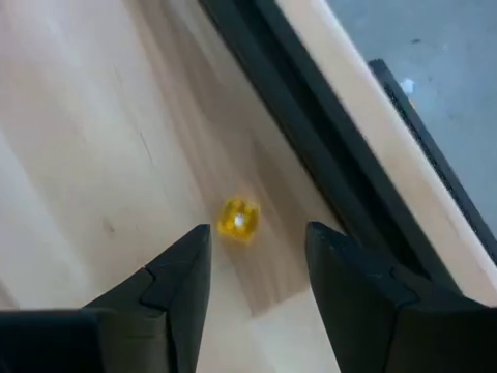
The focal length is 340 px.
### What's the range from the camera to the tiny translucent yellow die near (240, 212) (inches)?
4.9

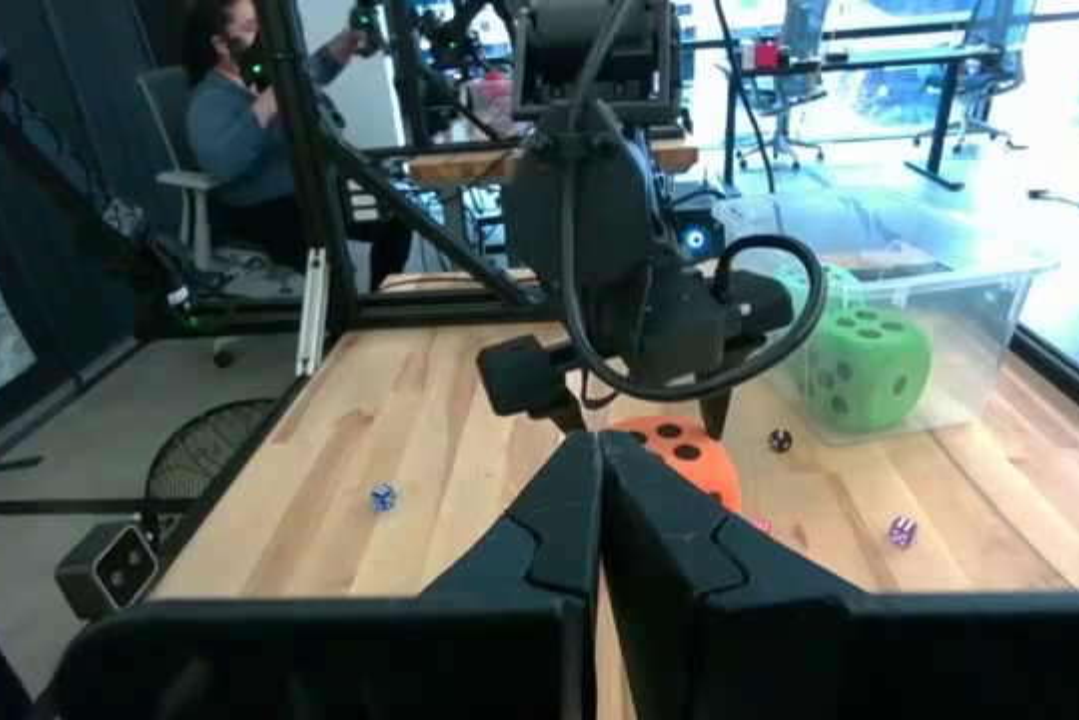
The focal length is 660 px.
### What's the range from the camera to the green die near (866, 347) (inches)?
19.2

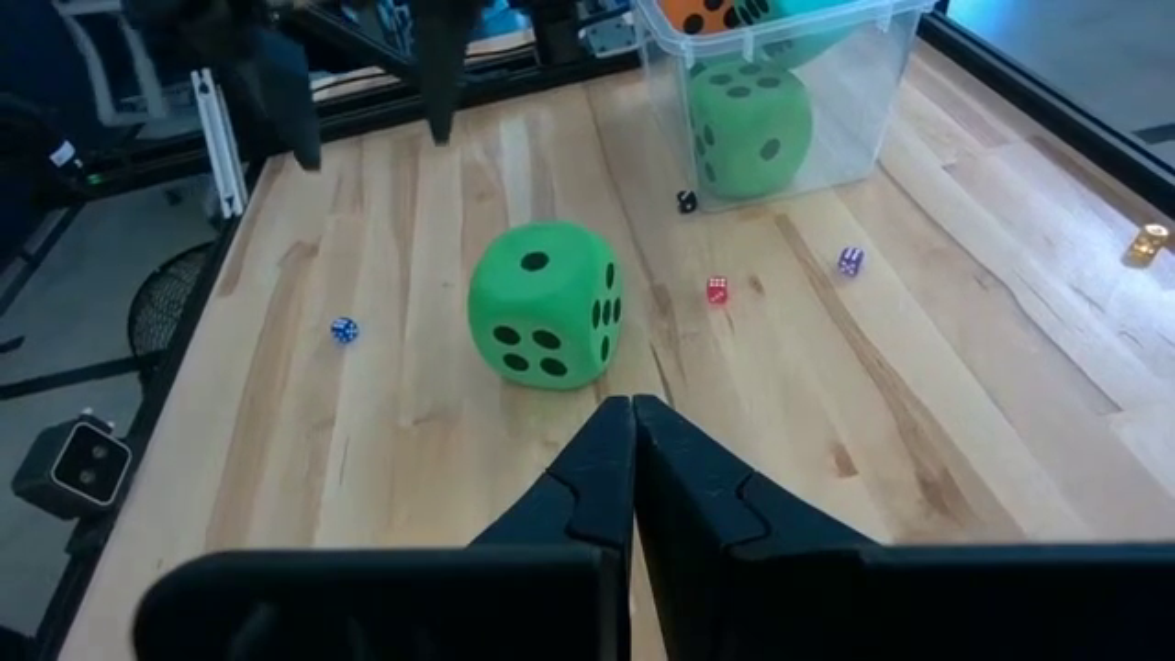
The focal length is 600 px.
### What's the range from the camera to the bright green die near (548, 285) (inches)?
13.5

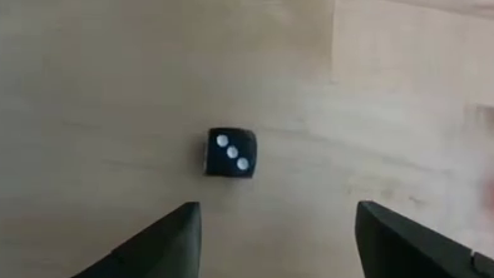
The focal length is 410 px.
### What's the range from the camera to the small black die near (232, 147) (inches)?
4.5

